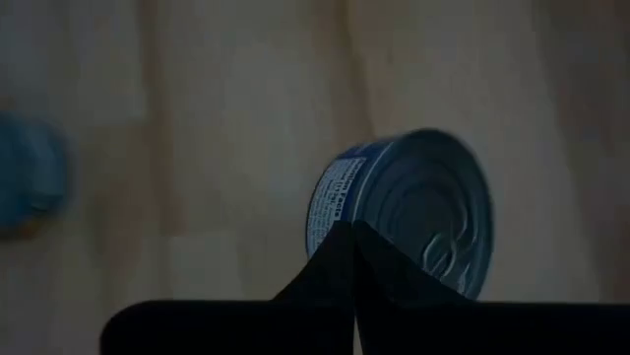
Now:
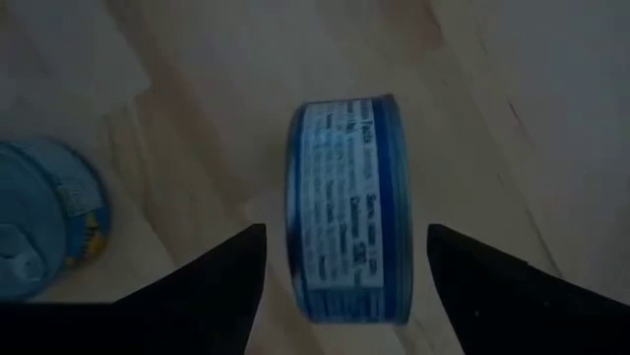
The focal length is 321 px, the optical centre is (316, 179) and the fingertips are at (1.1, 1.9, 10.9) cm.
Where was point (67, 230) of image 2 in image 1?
[15, 203]
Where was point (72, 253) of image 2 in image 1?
[12, 225]
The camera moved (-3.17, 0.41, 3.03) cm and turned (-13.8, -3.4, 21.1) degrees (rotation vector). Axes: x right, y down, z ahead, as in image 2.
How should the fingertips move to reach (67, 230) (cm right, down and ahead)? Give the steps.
Match in image 1: (15, 203)
Lens distortion: too large to triangulate
Depth: about 15.9 cm
Right of the camera: about -12.5 cm
Down from the camera: about 2.5 cm
Offset = (right, down, depth) - fingertips = (-12.5, 2.5, 15.9) - (1.1, 1.9, 10.9) = (-13.6, 0.6, 5.0) cm
Between the fingers? no
